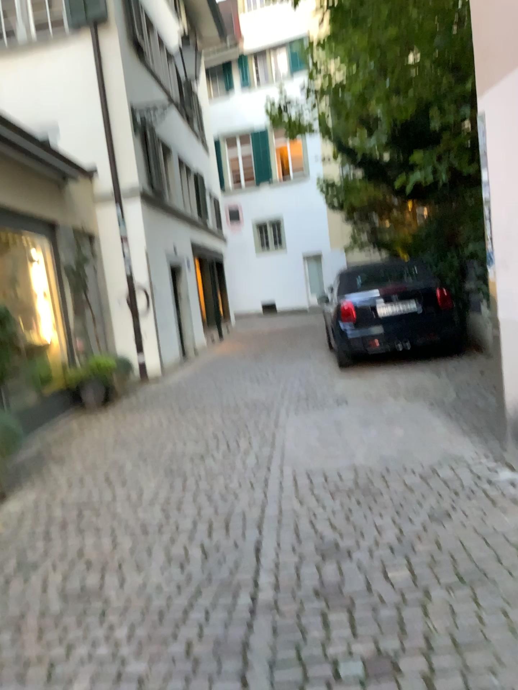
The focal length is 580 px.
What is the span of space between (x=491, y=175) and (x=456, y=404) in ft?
7.62

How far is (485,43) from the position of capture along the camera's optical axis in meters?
3.08

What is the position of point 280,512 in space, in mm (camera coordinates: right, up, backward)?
(128, -981, -3238)

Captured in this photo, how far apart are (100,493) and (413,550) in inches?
82.9

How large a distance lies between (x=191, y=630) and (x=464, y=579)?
1091mm

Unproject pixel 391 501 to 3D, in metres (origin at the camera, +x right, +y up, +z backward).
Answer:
(0.73, -0.90, -3.16)

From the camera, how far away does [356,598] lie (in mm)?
2281

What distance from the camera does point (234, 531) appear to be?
10.00 ft

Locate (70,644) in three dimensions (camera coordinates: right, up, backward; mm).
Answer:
(-706, -1156, -2172)

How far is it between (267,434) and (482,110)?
2914mm

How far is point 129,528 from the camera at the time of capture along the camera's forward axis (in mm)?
3197

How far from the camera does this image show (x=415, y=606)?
2164 mm

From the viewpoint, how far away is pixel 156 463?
432 cm

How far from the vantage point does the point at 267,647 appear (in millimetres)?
2055

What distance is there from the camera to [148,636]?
2.18 meters

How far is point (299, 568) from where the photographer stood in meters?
2.58

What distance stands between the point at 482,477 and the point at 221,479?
164 centimetres
